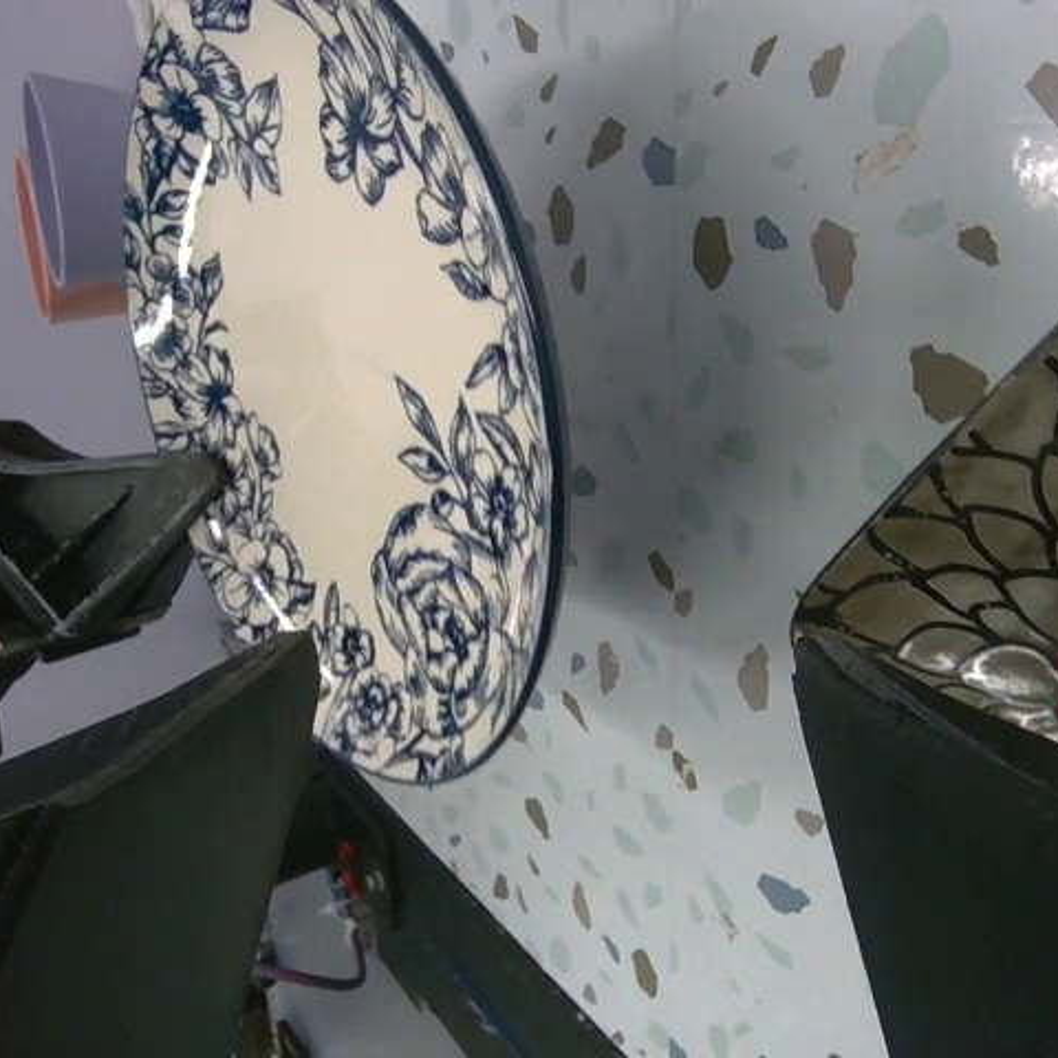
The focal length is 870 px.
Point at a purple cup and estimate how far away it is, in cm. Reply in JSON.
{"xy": [73, 122], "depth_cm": 33.8}
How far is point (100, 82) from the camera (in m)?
0.67
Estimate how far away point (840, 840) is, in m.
0.12
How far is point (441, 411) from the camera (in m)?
0.21
